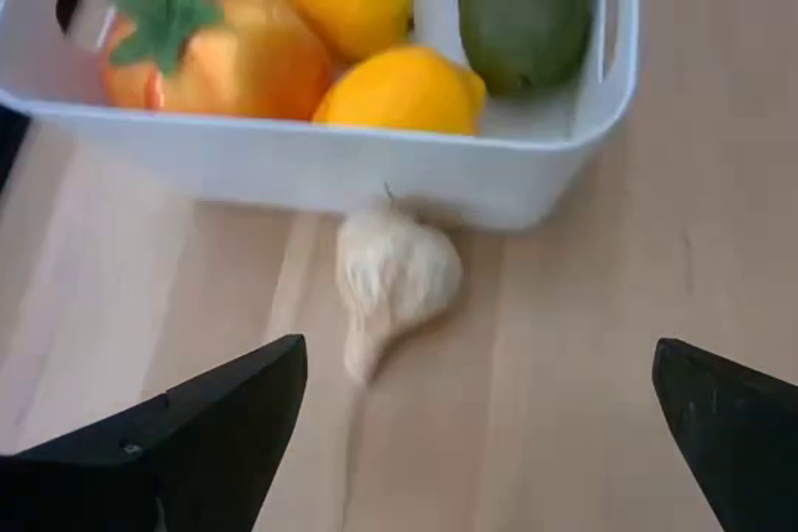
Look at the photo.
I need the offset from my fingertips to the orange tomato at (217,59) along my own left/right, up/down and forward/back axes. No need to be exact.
85 mm left; 67 mm up; 77 mm forward

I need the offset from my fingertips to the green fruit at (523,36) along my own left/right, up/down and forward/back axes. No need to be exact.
20 mm right; 77 mm up; 97 mm forward

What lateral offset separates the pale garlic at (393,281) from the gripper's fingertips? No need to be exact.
27 mm left

